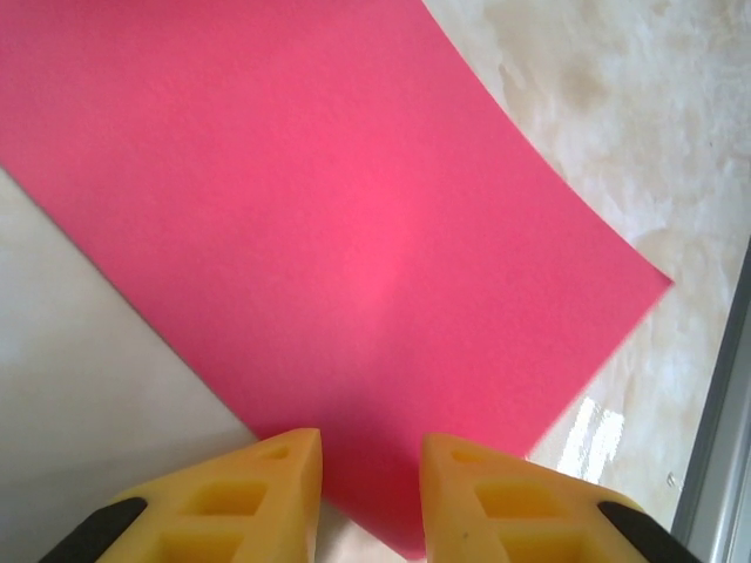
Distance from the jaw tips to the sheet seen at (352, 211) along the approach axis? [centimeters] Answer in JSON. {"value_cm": 3.2}
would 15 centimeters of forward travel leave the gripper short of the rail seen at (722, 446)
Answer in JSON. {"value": false}
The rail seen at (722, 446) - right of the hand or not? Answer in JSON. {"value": true}
